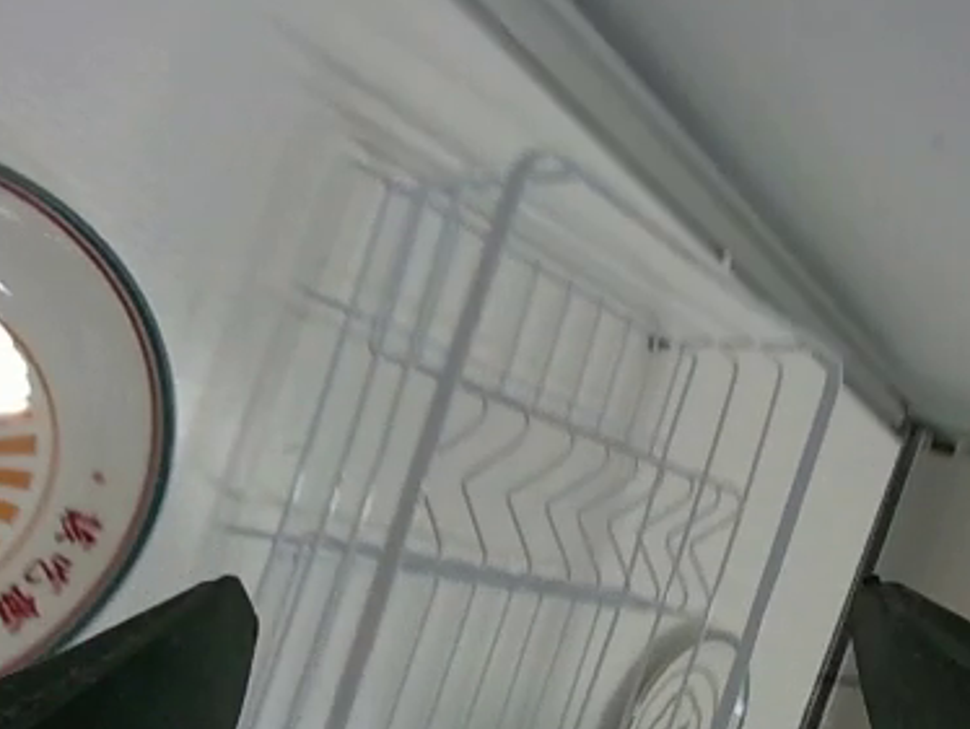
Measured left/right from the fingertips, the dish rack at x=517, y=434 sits 3.3 centimetres to the left.
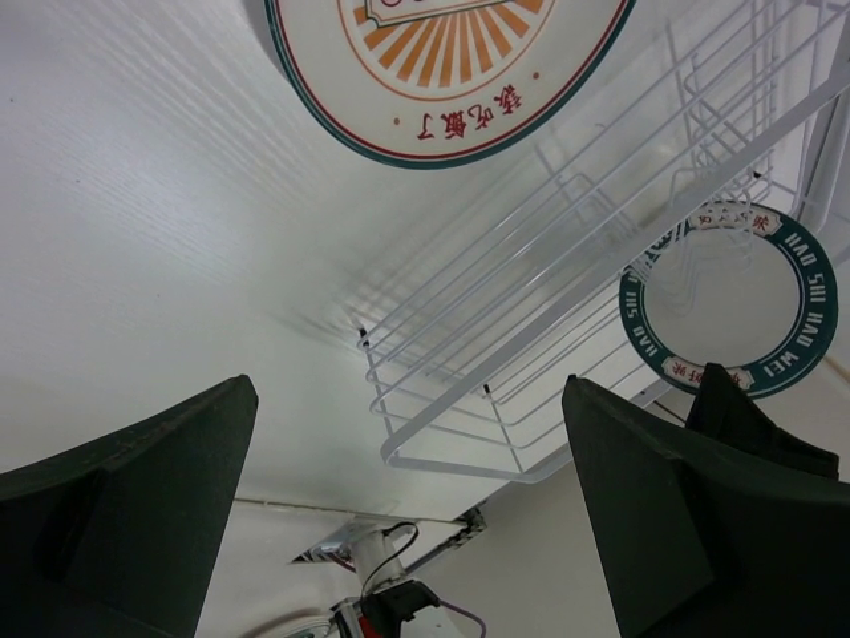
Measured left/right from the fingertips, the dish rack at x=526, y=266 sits 9.5 centimetres to the right.
